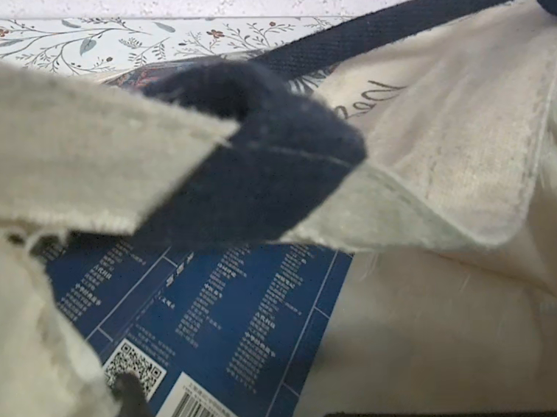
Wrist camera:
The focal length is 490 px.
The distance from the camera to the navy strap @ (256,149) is 7.6 centimetres.
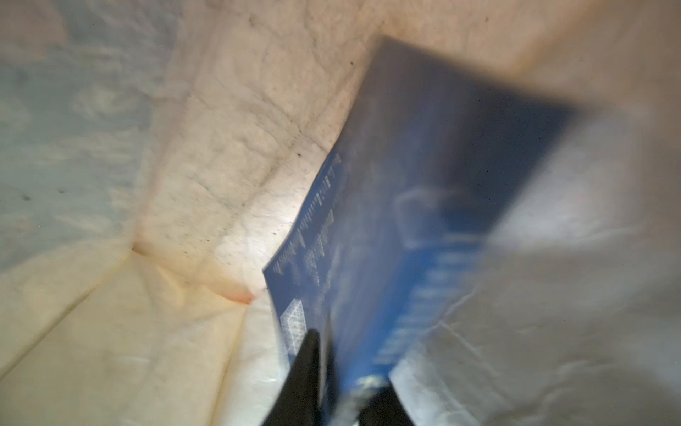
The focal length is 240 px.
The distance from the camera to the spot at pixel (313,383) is 7.4 centimetres.
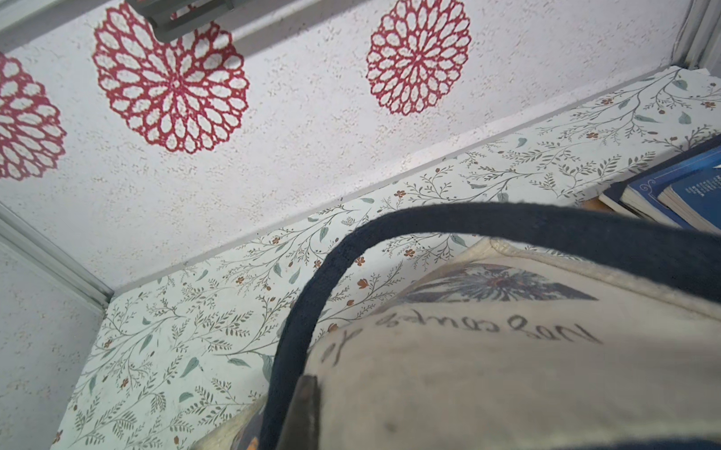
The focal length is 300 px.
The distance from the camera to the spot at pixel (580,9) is 50.5 centimetres.
